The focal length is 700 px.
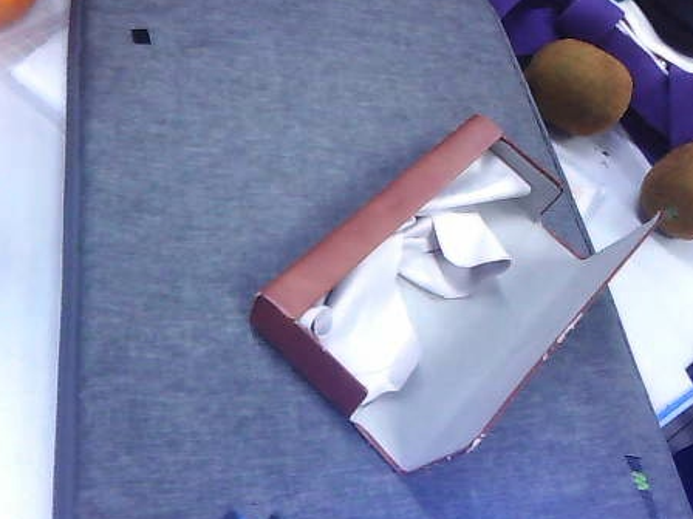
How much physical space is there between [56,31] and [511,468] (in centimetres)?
33.5

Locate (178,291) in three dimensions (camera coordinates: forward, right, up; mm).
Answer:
(306, -74, -14)

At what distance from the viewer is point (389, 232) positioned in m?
0.316

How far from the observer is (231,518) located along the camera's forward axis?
0.869 ft

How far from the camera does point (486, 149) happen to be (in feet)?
1.170

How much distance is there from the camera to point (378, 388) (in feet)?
0.991

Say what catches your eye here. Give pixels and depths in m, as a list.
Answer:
- case (432, 297): 0.341 m

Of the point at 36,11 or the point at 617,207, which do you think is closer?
the point at 36,11

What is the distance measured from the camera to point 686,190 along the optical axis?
0.447 meters

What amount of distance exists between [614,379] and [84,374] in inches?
9.87

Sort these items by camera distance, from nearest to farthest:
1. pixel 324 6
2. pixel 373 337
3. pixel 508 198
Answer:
pixel 373 337
pixel 508 198
pixel 324 6

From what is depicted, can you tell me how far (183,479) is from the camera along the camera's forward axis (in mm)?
266

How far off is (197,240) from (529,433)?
0.176 metres

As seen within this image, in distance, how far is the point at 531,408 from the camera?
0.332m

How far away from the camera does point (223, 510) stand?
0.265m

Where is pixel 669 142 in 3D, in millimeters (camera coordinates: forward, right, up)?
(500, 225, 82)

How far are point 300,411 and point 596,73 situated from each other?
309 millimetres

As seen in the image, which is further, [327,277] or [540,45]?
[540,45]
